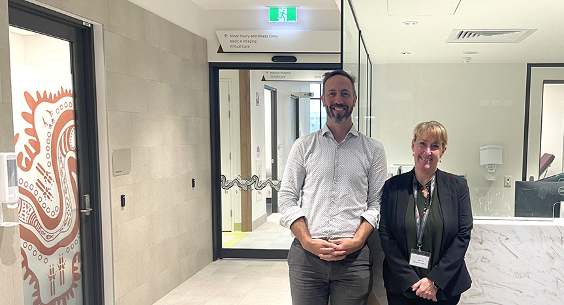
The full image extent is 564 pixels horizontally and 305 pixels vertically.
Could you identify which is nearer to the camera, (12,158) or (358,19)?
(12,158)

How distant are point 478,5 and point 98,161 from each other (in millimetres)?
2665

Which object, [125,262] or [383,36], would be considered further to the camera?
[125,262]

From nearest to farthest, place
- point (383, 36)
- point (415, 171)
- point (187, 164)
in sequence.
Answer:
point (415, 171), point (383, 36), point (187, 164)

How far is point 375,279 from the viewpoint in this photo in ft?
7.48

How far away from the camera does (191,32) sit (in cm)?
441

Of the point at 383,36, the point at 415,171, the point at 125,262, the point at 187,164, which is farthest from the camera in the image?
the point at 187,164

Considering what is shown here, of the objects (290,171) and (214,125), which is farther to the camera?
(214,125)

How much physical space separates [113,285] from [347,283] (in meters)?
2.07

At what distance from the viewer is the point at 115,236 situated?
3.19 meters

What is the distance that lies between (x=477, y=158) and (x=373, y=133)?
21.6 inches

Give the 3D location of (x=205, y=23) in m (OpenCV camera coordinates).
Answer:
(-0.85, -1.44, 4.73)

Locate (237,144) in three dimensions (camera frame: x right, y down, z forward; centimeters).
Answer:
(-52, -10, 503)

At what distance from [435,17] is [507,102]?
57 cm

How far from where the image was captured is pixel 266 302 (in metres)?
3.72

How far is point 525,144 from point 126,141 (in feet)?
8.86

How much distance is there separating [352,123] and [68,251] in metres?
2.18

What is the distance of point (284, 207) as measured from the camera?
2.00 m

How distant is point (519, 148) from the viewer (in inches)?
85.9

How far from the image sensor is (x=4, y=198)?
197cm

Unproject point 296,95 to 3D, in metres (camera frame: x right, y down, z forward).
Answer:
(0.17, -0.68, 5.03)

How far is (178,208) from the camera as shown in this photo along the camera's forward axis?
164 inches

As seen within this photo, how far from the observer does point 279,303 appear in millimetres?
3674
